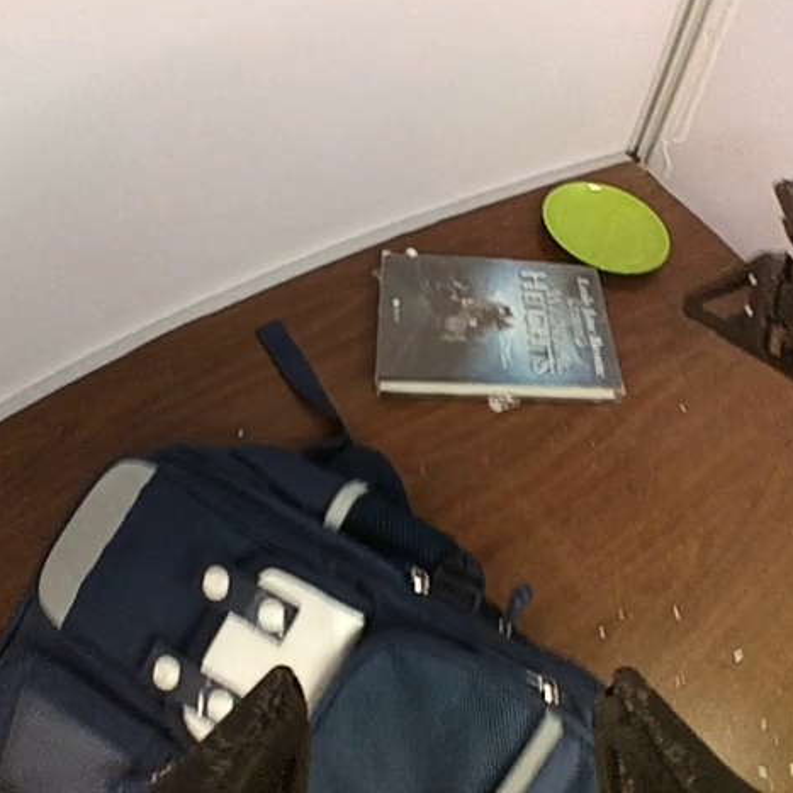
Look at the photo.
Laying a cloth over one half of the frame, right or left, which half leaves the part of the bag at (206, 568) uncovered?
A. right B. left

A. right

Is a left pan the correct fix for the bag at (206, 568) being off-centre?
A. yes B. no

A. yes

